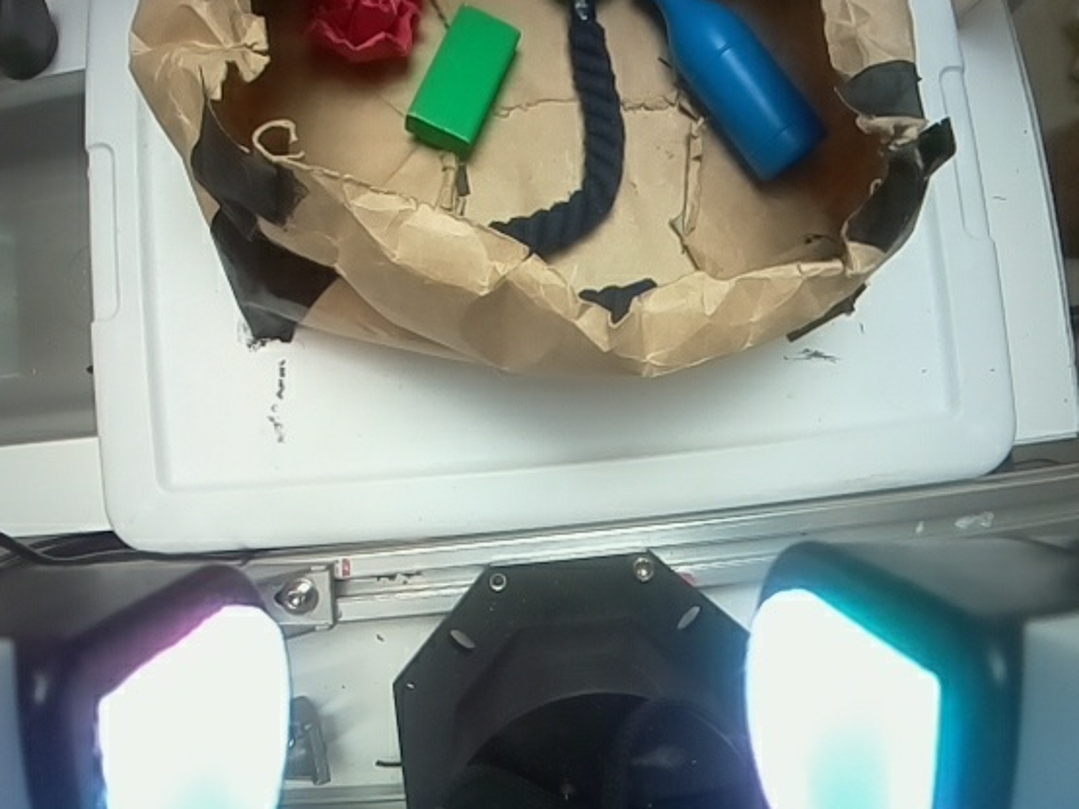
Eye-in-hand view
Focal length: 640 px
For my lab report, what is the width of the green block?
(A) 3.2 cm
(B) 1.8 cm
(A)

Actual length of the green block, please.
(A) 3.3 cm
(B) 6.4 cm
(C) 1.7 cm
(B)

Looking at this photo, what's the depth of the white lid?
(A) 14.1 cm
(B) 60.2 cm
(C) 6.8 cm
(D) 29.1 cm
(D)

